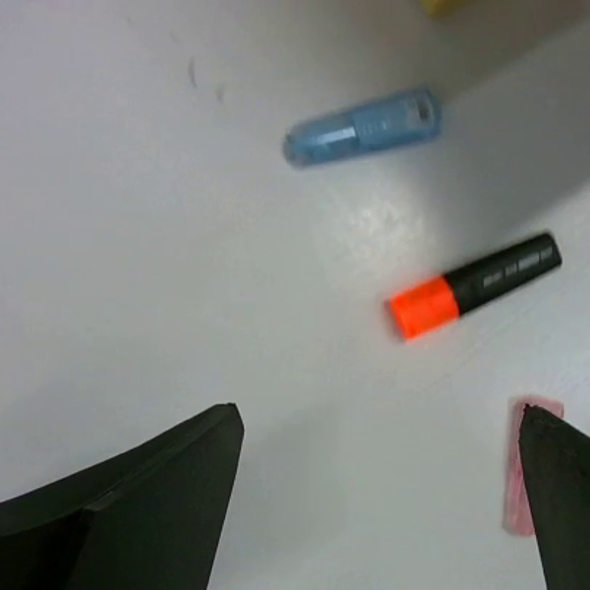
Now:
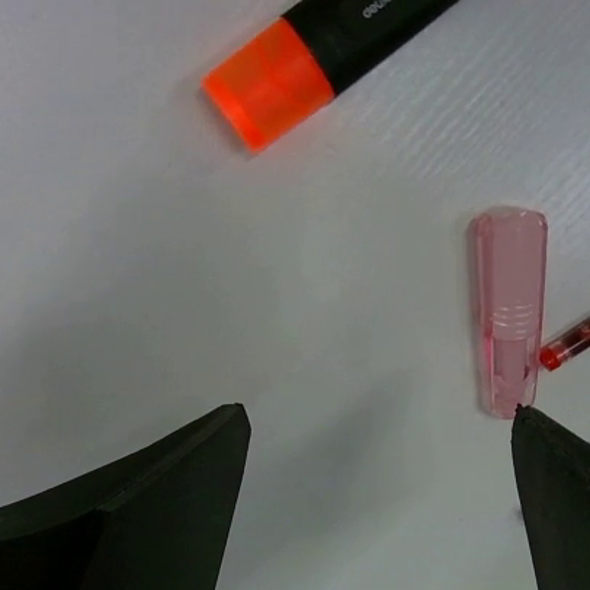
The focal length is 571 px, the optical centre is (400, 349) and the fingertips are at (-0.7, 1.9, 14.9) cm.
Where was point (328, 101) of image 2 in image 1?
[454, 320]
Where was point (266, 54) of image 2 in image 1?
[428, 290]
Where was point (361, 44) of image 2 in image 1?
[479, 295]
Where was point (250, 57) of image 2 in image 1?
[420, 291]
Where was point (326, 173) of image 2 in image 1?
[440, 358]
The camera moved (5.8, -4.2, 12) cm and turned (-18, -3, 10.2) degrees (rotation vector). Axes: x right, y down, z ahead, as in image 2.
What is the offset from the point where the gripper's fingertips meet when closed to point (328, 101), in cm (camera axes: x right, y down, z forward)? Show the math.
Match in image 1: (454, 320)
Lens distortion: small
Corrected for the turn = (454, 320) rotated by (18, 3, -10.2) degrees = (466, 118)
Shift in x = 466 - 328 = 138 px
Pixels from centre = 466 - 400 = 66 px
Depth = (focal length · move right - pixels from centre · move ahead) / shift = (571 · 5.8 - 66 · 12) / 138 = (3311.8 - 792) / 138 = 2519.8 / 138 = 18.3 cm
Right of the camera = (x - centre x) · depth / focal length = (328 - 400) · 18.3 / 571 = -2.3 cm
Down from the camera = (y - centre y) · depth / focal length = (101 - 349) · 18.3 / 571 = -7.9 cm
Offset = (right, down, depth) - fingertips = (-2.3, -7.9, 18.3) - (-0.7, 1.9, 14.9) = (-1.6, -9.8, 3.4) cm
Between the fingers? no
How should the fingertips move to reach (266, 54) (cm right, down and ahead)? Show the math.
Match in image 1: (428, 290)
Lens distortion: small
Corrected for the turn = (428, 290) rotated by (18, 3, -10.2) degrees = (433, 89)
Shift in x = 433 - 266 = 167 px
Pixels from centre = 433 - 400 = 33 px
Depth = (focal length · move right - pixels from centre · move ahead) / shift = (571 · 5.8 - 33 · 12) / 167 = (3311.8 - 396) / 167 = 2915.8 / 167 = 17.5 cm
Right of the camera = (x - centre x) · depth / focal length = (266 - 400) · 17.5 / 571 = -4.1 cm
Down from the camera = (y - centre y) · depth / focal length = (54 - 349) · 17.5 / 571 = -9.0 cm
Offset = (right, down, depth) - fingertips = (-4.1, -9.0, 17.5) - (-0.7, 1.9, 14.9) = (-3.4, -10.9, 2.6) cm
Between the fingers? no
